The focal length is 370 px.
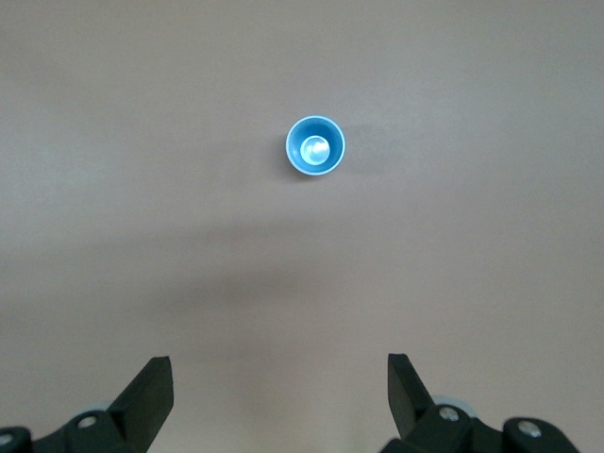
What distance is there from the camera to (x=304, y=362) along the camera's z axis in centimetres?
64.0

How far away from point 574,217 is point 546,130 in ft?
0.486

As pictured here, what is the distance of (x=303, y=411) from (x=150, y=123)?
0.560 metres

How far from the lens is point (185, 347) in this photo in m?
0.643

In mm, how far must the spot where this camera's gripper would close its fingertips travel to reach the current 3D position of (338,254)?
451

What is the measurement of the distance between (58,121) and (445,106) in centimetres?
62.3

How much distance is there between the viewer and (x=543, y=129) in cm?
56.7

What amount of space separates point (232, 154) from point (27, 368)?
543mm

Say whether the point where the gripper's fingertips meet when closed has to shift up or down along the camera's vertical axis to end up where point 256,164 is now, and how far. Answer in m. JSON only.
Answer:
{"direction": "up", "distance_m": 0.162}

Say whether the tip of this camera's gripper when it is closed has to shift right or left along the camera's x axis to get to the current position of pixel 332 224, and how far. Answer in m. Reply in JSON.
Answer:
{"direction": "right", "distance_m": 0.057}

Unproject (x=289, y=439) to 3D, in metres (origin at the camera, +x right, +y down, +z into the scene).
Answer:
(-0.028, 0.387, 0.664)

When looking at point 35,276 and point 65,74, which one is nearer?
point 65,74

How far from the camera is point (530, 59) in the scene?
1.813 feet

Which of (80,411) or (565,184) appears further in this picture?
(80,411)

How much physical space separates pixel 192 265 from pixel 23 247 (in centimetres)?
29.7

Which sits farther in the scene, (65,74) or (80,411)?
(80,411)

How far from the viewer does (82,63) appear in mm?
578

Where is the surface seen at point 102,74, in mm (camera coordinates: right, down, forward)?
(-323, -246, 579)

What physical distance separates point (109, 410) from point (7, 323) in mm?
718

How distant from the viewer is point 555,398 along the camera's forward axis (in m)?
0.633

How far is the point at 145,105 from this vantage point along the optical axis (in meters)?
0.583

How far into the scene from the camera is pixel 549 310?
610 mm

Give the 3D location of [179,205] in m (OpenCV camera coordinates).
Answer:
(-0.207, -0.038, 0.606)

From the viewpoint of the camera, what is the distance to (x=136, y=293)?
63.0cm

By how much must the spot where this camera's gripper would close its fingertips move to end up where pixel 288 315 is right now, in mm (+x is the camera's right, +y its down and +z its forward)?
(-17, 91, 464)
